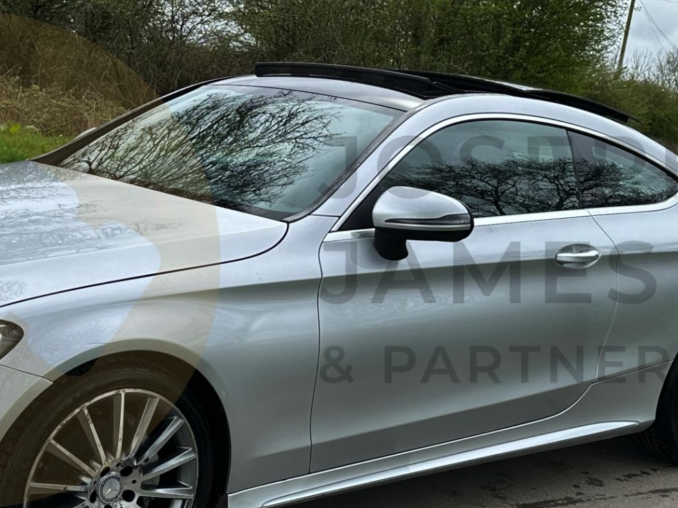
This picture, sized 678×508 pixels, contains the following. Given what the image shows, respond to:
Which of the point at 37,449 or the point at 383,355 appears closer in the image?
the point at 37,449

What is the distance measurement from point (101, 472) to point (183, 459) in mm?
281

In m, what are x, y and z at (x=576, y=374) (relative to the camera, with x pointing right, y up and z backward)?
(0.95, -0.49, -4.58)

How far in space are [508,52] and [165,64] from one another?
22.8 feet

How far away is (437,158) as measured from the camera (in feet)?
13.8

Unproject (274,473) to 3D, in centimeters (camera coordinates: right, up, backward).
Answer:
(-21, -72, -361)

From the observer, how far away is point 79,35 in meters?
21.8

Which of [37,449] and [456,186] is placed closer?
[37,449]

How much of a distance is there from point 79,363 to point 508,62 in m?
18.8

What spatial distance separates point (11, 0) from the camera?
20.4 metres

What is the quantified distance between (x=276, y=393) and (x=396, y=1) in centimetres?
1812

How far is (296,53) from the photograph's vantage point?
2152cm

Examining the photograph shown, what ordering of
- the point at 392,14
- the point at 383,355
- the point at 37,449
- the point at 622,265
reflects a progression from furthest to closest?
the point at 392,14
the point at 622,265
the point at 383,355
the point at 37,449

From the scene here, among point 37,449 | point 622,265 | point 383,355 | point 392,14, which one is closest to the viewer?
point 37,449

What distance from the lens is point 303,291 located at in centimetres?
359

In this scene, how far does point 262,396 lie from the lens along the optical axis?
3.48 meters

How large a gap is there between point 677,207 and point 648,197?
0.61 feet

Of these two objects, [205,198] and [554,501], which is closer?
[205,198]

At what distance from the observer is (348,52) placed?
68.8ft

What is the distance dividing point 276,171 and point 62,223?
2.79ft

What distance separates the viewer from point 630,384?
16.0ft

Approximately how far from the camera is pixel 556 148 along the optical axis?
15.6ft

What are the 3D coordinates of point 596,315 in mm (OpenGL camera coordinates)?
(1029, -249, -4600)
